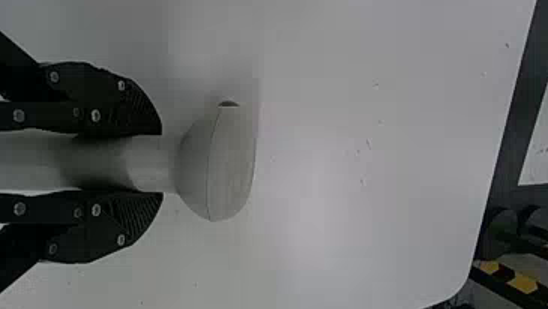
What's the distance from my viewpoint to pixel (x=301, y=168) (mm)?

about 276 mm

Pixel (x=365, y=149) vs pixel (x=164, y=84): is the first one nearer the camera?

no

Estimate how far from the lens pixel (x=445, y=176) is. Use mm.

about 366 mm

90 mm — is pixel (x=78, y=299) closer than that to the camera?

no

